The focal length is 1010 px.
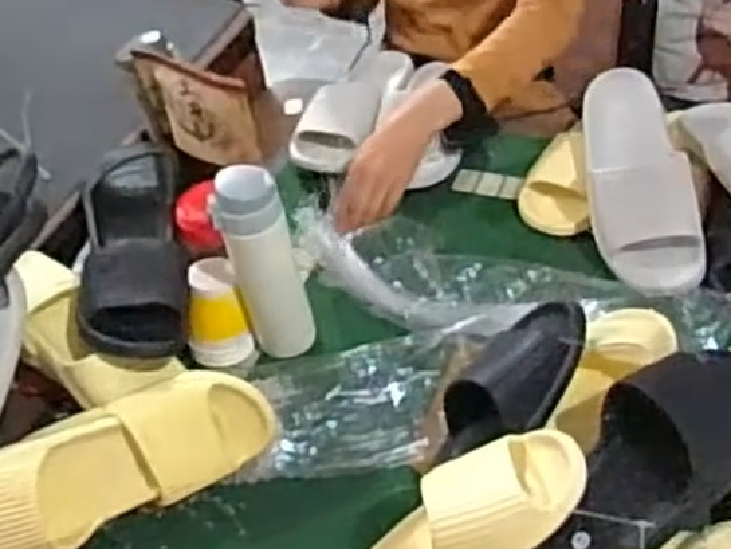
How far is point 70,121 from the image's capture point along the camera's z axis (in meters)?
1.281

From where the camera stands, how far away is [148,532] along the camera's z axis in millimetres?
928

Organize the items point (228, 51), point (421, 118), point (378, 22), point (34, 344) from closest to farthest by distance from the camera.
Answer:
point (34, 344), point (421, 118), point (228, 51), point (378, 22)

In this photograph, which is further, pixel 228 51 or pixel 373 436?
pixel 228 51

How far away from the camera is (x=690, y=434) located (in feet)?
2.512

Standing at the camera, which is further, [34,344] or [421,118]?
[421,118]

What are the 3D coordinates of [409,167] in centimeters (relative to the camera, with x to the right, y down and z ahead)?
(4.9, -11.9, 111.0)

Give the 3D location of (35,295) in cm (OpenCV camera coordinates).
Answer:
(-33.0, 2.1, 103.0)

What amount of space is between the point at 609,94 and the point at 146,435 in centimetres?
59.2

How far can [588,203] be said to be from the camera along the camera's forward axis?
1081mm

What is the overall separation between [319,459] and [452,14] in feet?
2.209

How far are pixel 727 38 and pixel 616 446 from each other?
2.989 ft

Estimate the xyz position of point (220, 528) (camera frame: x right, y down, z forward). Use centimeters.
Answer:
(-13.1, 23.1, 93.4)

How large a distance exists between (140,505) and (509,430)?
339 millimetres

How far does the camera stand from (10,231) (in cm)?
95.6

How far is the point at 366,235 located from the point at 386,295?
87 millimetres

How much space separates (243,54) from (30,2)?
33.8 centimetres

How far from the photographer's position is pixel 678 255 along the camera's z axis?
1013 mm

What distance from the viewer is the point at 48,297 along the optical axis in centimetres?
103.0

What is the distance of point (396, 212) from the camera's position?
1.141 meters

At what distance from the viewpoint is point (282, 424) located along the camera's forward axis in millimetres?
977

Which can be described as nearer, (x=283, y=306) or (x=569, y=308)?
(x=569, y=308)

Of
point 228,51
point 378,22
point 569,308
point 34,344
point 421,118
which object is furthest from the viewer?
point 378,22
